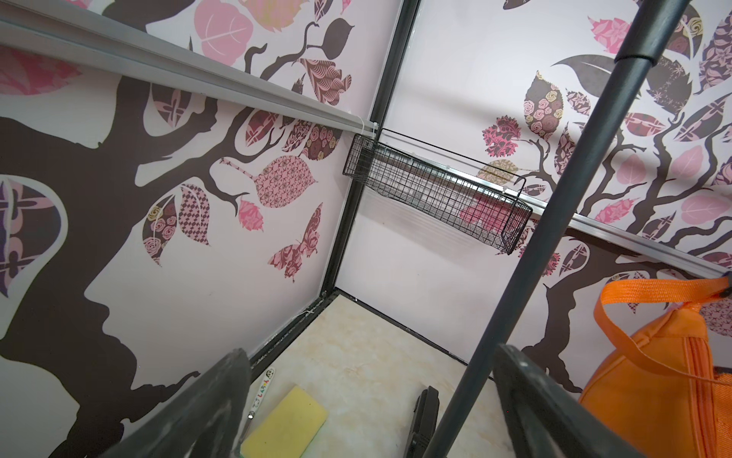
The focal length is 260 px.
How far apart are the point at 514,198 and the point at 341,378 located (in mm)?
516

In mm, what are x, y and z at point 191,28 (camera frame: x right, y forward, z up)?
(-159, 228, 160)

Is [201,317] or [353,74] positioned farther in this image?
[353,74]

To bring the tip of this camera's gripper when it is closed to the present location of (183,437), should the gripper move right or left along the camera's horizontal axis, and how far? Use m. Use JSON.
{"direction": "left", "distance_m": 0.053}

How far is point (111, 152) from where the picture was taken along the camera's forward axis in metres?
0.212

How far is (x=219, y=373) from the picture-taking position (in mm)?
87

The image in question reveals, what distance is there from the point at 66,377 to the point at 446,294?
675 millimetres

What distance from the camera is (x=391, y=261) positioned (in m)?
0.726

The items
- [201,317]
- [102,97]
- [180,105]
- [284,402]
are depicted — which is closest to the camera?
[102,97]

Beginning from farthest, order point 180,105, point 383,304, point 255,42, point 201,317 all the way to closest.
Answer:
point 383,304 > point 201,317 > point 255,42 > point 180,105

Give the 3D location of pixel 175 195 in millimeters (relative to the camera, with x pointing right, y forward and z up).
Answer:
(-206, 273, 25)

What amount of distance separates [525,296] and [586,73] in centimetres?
52.3

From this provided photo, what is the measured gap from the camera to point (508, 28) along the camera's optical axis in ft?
1.769

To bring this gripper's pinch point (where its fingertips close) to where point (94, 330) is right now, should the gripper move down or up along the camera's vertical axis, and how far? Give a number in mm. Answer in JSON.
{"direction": "down", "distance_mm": 52}

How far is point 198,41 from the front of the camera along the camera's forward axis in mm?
237

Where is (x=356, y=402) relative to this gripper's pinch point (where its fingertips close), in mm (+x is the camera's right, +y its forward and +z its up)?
(-22, 378, -266)

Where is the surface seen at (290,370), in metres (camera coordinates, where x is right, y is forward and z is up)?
(-0.149, 0.488, -0.268)

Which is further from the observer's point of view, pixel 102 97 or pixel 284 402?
pixel 284 402

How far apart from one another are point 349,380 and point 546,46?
2.462 feet

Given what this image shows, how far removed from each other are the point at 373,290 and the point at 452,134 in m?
0.453

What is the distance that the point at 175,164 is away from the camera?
0.854ft

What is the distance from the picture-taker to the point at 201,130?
27.0cm

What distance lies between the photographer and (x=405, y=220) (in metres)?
0.693

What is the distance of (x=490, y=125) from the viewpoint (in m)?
0.586

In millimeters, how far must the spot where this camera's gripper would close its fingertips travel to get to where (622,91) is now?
259

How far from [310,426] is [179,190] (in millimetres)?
369

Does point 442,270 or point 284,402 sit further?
point 442,270
